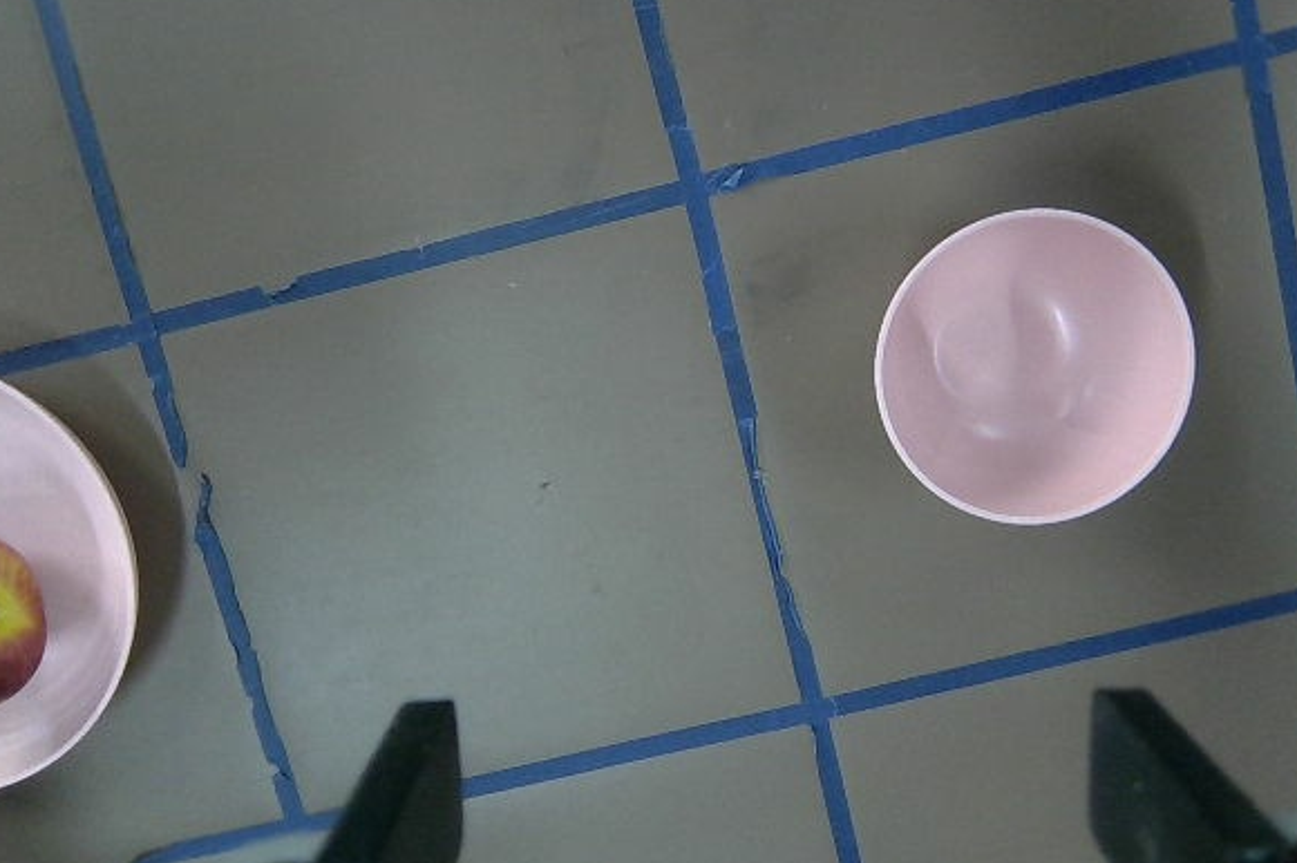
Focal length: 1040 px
the bowl at (1036, 336), width
Round it.
12 cm
